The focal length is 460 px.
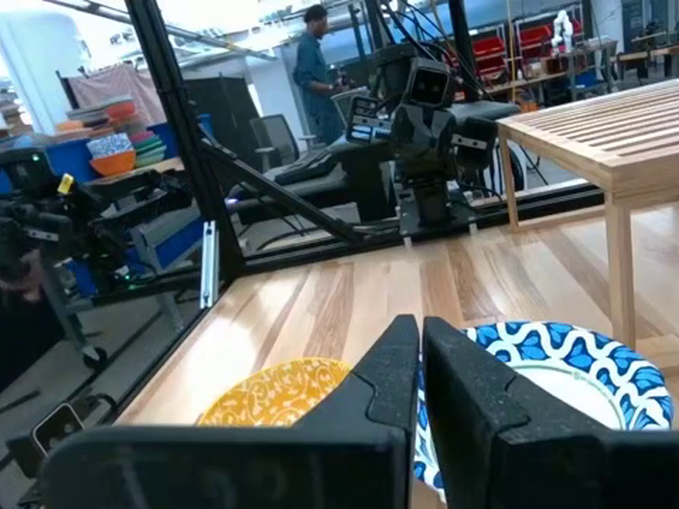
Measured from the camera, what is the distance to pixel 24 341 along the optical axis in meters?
3.240

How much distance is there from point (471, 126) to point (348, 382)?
572 mm

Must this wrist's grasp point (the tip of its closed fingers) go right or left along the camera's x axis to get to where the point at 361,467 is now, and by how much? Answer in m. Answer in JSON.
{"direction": "left", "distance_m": 0.018}

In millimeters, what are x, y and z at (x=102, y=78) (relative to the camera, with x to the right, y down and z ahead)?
(-1373, -1027, 2797)

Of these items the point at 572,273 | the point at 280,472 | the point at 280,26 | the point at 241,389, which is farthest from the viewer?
the point at 280,26

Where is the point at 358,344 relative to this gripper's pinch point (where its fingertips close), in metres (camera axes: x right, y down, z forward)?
(0.002, 0.078, 0.394)

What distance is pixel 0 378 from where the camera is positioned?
9.822 ft

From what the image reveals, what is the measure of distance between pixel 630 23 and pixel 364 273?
163.02 inches

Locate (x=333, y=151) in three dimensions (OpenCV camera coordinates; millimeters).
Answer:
(-12, -248, 1123)

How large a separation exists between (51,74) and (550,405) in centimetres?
451.1

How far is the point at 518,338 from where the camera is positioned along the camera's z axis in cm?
37.0

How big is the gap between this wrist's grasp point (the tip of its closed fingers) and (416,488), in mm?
239

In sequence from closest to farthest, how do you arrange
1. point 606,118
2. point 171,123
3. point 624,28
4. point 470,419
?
point 470,419 < point 606,118 < point 171,123 < point 624,28

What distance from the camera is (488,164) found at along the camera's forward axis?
1.959ft

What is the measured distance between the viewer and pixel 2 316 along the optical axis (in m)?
3.109

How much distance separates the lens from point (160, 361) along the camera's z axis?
1.952 ft

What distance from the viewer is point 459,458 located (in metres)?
0.071

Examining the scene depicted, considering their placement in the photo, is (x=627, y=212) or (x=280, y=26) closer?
(x=627, y=212)

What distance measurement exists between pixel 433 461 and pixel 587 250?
1.309 feet

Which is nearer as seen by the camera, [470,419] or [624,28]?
[470,419]

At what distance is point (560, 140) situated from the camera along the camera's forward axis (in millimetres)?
387

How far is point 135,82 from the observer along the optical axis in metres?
2.828

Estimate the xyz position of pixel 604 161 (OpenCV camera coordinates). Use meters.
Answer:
(0.178, -0.062, 0.295)

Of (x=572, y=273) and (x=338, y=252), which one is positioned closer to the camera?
(x=572, y=273)

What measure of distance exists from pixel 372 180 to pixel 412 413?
1.032 meters

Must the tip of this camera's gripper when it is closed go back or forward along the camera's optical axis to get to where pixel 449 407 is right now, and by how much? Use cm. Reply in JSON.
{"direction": "back", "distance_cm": 3.3}

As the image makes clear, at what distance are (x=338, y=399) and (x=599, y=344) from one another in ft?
1.067
